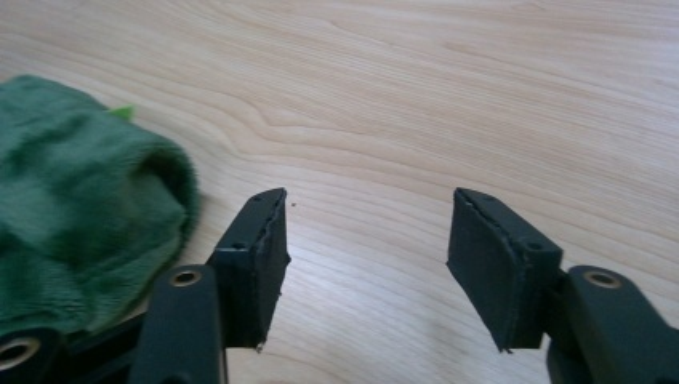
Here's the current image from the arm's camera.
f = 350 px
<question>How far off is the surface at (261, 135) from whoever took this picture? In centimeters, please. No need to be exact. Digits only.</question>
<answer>21</answer>
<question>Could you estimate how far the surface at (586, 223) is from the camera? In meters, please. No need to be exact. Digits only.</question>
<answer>0.15</answer>
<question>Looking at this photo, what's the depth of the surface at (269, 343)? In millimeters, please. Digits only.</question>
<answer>142</answer>
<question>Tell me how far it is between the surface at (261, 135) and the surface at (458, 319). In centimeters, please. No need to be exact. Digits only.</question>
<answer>15</answer>
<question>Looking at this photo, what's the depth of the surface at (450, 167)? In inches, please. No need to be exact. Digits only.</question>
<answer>7</answer>
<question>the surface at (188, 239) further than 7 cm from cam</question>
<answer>Yes</answer>
